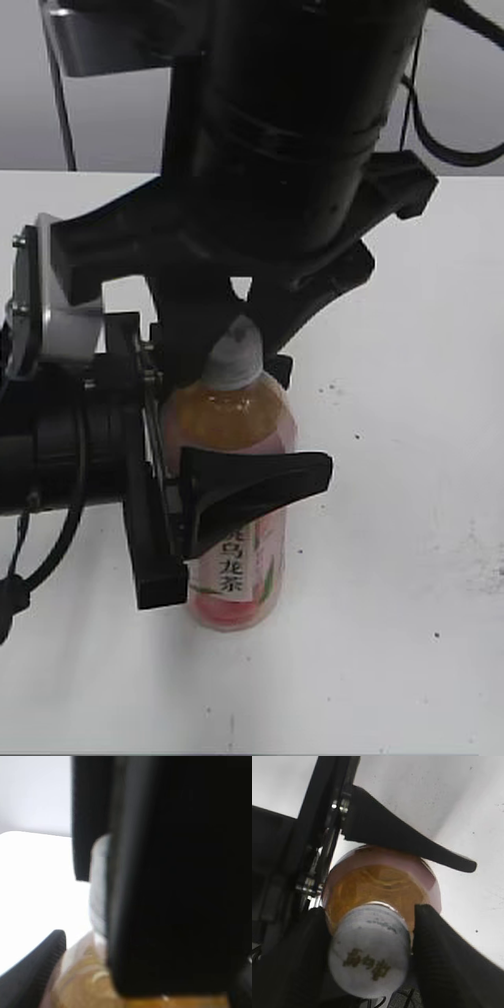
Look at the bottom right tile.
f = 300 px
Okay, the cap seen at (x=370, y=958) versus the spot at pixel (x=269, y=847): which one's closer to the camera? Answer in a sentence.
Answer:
The cap seen at (x=370, y=958) is nearer the lens.
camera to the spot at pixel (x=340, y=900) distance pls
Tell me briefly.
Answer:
Around 137 millimeters.
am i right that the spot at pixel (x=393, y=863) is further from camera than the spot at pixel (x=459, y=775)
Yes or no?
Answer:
no
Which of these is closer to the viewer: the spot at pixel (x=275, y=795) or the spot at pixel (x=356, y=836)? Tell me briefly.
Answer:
The spot at pixel (x=356, y=836), by the look of it.
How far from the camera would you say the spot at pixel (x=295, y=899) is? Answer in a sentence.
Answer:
Its depth is about 134 millimeters.
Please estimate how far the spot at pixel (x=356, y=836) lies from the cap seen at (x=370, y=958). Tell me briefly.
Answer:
Around 59 millimeters, point to point.
